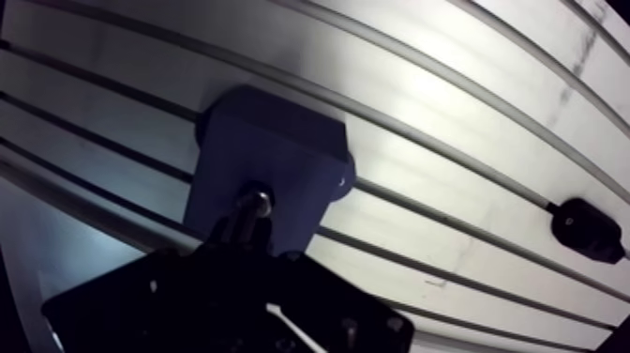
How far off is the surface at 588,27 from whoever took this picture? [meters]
It's about 0.191 meters away.
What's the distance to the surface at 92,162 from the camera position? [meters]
Around 0.269 meters.
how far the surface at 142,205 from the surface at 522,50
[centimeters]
I'd say 32.4 centimeters.
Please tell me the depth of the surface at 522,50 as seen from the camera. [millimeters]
I'd say 207 millimeters.
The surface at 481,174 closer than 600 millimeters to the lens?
Yes
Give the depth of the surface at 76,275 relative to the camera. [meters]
That's 0.320 meters.
